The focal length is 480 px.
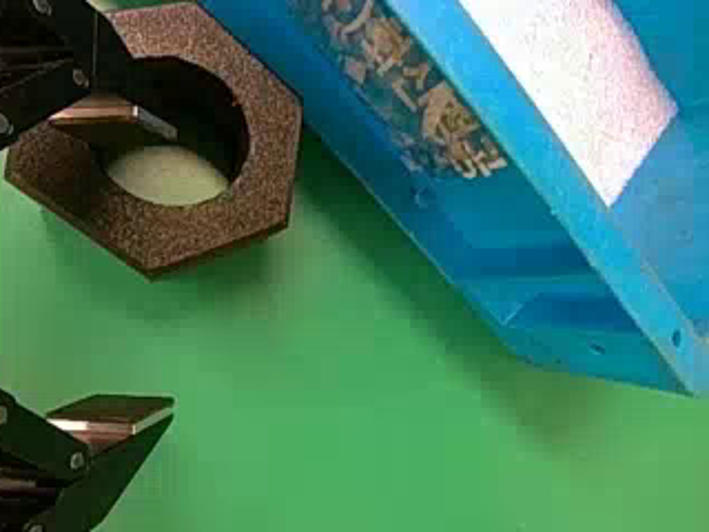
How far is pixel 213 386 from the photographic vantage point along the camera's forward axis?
0.21 meters

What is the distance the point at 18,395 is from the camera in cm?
18.5

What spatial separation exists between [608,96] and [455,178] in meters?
0.16

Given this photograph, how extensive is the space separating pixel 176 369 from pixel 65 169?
0.297 ft

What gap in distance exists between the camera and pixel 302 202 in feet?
0.75

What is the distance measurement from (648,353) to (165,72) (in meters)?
0.21

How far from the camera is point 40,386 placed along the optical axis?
0.19 meters

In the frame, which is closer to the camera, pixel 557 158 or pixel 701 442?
pixel 557 158

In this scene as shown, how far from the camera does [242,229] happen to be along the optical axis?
17.1 centimetres

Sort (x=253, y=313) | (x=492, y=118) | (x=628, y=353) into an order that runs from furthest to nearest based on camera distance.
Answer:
1. (x=253, y=313)
2. (x=628, y=353)
3. (x=492, y=118)

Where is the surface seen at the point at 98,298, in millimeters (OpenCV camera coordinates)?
(-102, 13, 196)

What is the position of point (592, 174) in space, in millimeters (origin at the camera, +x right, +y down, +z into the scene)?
(148, -57, 288)

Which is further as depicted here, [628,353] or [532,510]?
[532,510]

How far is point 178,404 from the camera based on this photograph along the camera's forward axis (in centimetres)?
20.5

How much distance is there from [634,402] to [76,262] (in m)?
0.33

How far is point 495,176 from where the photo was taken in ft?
0.62

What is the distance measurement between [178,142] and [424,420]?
177mm

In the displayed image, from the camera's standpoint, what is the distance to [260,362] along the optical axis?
0.713ft

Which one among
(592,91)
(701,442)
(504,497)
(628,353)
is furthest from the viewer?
(701,442)

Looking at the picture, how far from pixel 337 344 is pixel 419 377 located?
0.05 metres

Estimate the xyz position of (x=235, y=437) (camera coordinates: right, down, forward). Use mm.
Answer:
(-51, 75, 212)

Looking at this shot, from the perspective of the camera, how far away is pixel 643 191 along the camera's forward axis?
0.916ft

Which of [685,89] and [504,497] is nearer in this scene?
[504,497]
